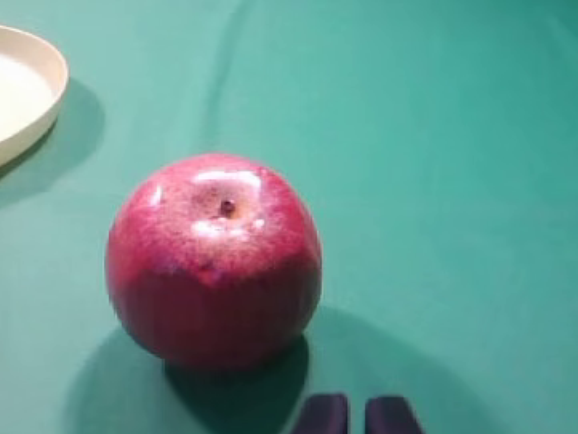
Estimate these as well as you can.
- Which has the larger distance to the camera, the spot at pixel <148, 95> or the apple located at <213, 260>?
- the spot at pixel <148, 95>
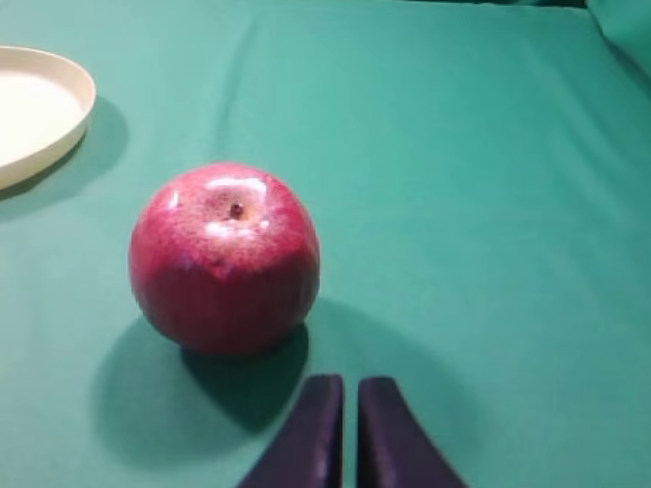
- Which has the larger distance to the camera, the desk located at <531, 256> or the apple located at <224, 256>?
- the desk
